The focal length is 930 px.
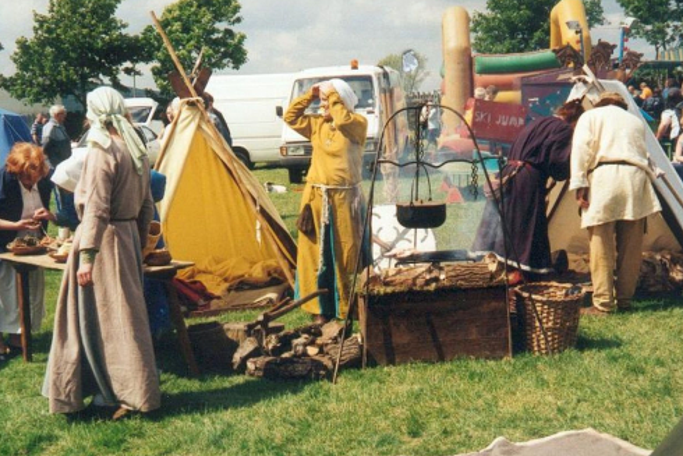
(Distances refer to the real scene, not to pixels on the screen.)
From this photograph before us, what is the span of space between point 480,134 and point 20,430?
26.6ft

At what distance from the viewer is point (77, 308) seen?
4.99 meters

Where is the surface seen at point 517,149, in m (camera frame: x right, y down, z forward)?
(1.43, -0.63, 7.50)

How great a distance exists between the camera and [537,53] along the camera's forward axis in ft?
62.2

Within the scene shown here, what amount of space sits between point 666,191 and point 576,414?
3.21 meters

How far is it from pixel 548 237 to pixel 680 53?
117ft

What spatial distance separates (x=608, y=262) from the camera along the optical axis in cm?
699

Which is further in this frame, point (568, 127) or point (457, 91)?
point (457, 91)

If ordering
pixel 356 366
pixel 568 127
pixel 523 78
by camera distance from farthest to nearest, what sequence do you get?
pixel 523 78, pixel 568 127, pixel 356 366

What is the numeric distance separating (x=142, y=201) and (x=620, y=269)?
380 cm

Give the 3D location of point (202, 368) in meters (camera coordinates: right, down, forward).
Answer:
(-0.89, 0.90, 6.04)

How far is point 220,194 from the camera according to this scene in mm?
8607

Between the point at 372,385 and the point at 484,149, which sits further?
the point at 484,149

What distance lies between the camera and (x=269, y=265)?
28.2 feet

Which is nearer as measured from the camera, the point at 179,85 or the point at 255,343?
the point at 255,343

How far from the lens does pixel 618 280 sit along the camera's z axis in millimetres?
7146

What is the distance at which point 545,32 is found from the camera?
5407 centimetres

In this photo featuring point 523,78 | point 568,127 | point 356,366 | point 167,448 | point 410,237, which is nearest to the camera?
point 167,448

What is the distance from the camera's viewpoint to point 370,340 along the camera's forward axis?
5864 millimetres

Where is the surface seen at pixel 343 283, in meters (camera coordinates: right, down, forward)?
(0.02, 0.41, 6.94)

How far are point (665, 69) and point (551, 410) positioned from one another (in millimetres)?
35954

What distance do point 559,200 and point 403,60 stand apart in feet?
22.0

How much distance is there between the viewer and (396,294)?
18.9 feet
